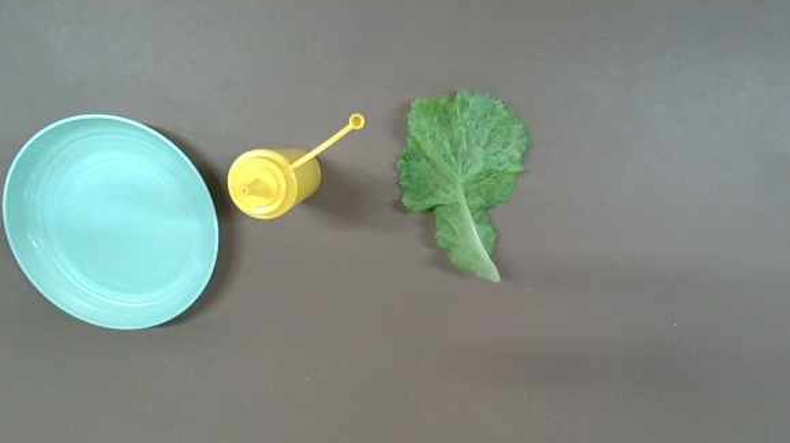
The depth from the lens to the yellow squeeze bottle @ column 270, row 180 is 346 millimeters.
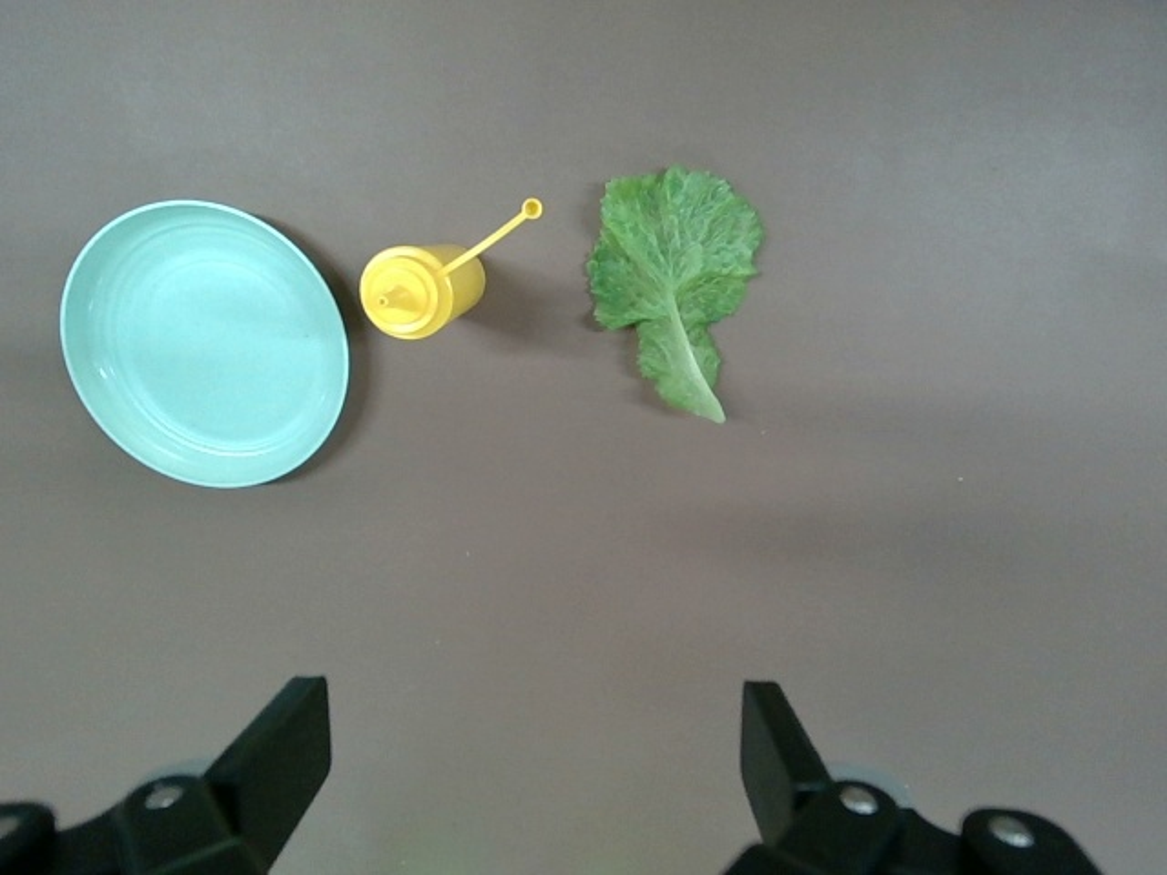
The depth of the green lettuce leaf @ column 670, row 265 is 469 millimeters.
